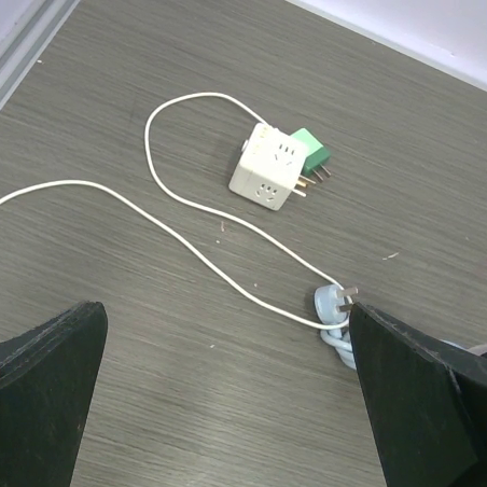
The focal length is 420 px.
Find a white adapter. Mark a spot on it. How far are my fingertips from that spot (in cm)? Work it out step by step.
Where the fingertips would meet: at (227, 312), depth ≈ 14.9 cm
White adapter: at (265, 177), depth ≈ 39.4 cm
Forward = object depth - fingertip depth = 39.4 - 14.9 = 24.5 cm
Right of the fingertips ≈ 3.0 cm
Down from the fingertips ≈ -9.6 cm
Distance = √(forward² + right² + down²) = √(24.5² + 3.0² + (-9.6)²) = 26.5 cm
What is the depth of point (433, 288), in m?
0.454
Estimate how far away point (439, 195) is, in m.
0.507
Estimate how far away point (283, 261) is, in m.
0.421
